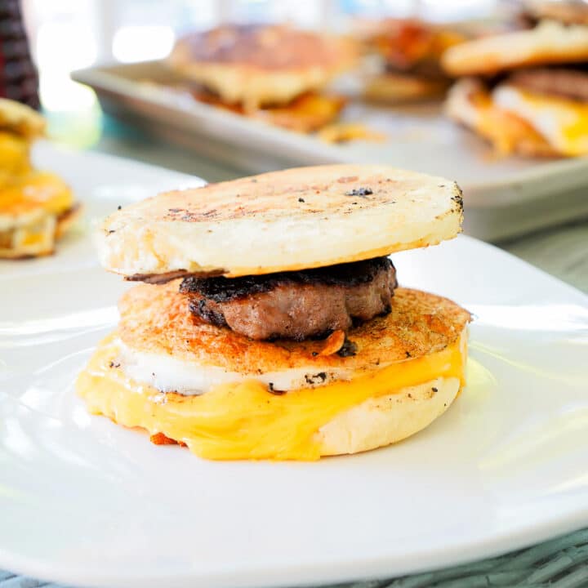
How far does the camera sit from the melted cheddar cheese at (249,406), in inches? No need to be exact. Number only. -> 14
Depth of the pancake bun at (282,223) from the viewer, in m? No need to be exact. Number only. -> 0.34
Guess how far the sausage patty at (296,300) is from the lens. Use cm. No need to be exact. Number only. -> 36
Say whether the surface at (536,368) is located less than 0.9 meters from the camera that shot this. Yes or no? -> yes
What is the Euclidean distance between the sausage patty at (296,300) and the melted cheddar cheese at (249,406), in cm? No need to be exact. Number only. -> 3
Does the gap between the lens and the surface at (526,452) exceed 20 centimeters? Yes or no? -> yes
